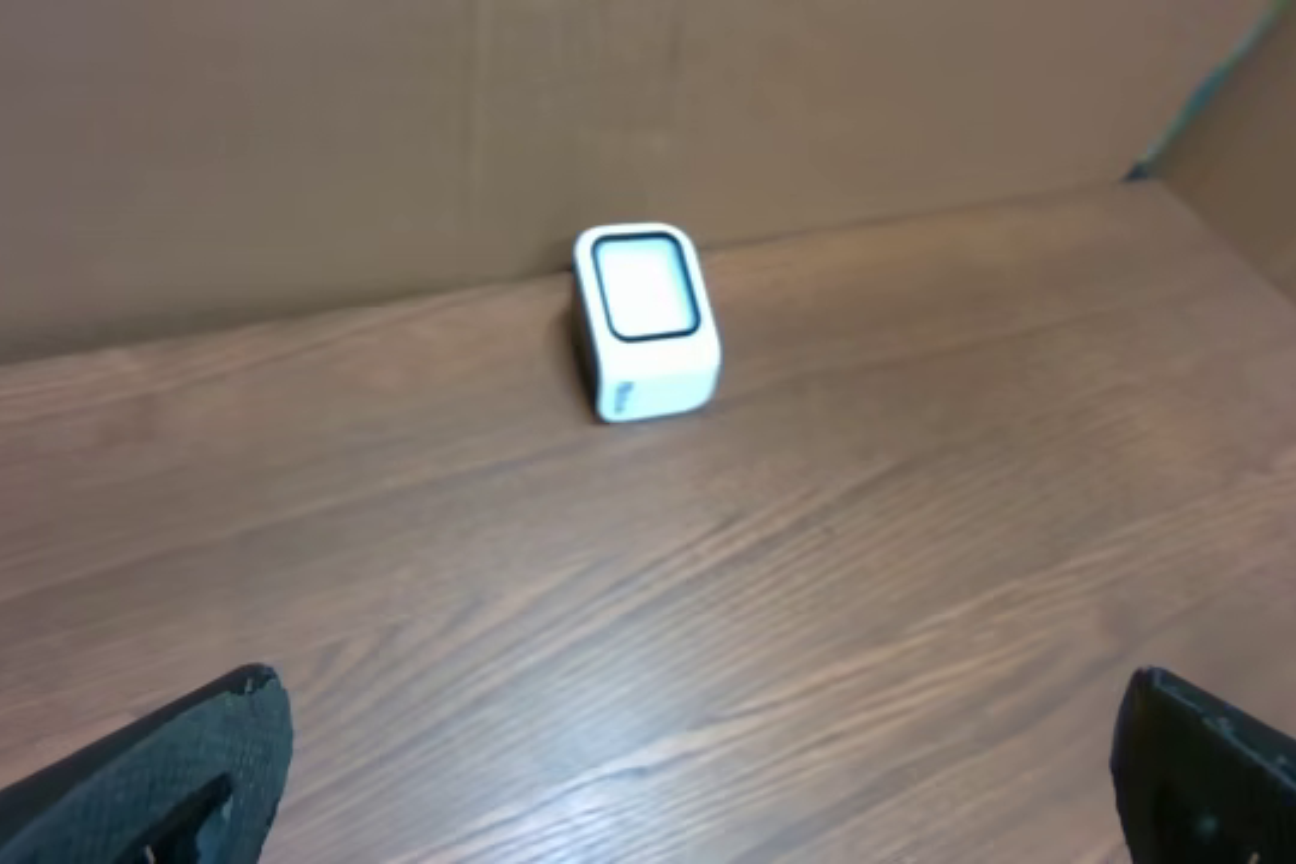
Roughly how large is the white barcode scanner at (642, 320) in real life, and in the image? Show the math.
Physical size: about 14.1 cm
Edge pixels: (619, 226), (666, 415)
Apparent size = sqrt((666 - 619)^2 + (415 - 226)^2) = 195 px
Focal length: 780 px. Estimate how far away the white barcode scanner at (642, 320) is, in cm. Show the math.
Depth = focal length * physical size / apparent size = 780 * 14.1 / 195 = 56.4 cm
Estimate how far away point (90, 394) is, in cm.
49.8
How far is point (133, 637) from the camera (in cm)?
42.3
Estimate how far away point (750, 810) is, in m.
0.444
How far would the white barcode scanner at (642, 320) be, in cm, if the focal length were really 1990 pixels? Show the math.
Depth = focal length * physical size / apparent size = 1990 * 14.1 / 195 = 143.9 cm
